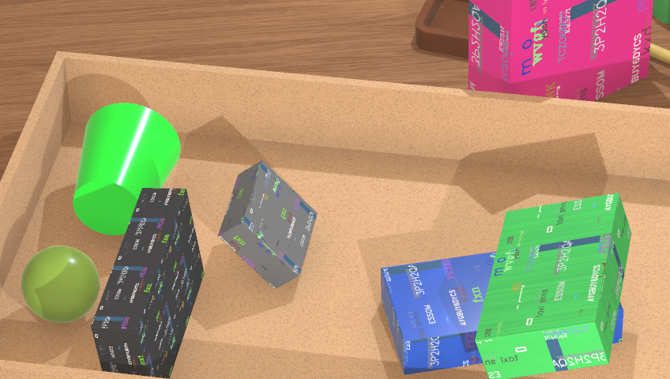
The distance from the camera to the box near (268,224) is 2.20 m.
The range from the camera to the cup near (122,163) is 2.23 m.
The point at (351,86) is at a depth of 2.31 m.
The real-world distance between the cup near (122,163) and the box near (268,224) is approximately 0.14 m.
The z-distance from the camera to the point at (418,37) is 2.47 m.
